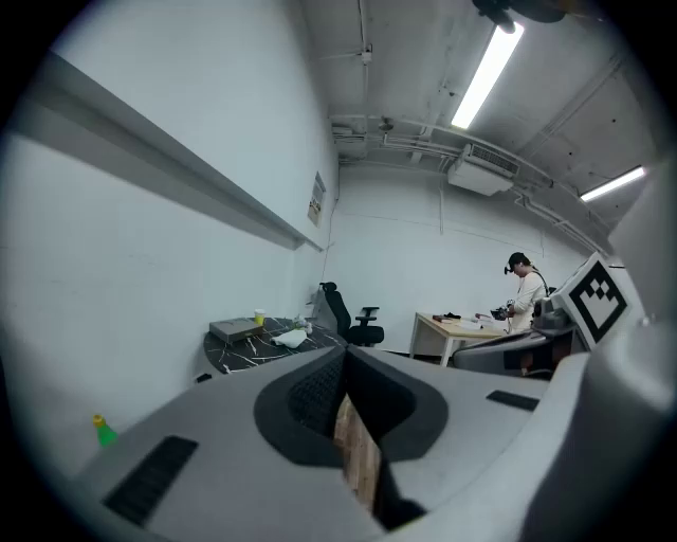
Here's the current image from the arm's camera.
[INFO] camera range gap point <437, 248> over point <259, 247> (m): 1.10
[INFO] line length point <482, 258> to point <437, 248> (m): 0.85
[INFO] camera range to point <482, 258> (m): 2.12
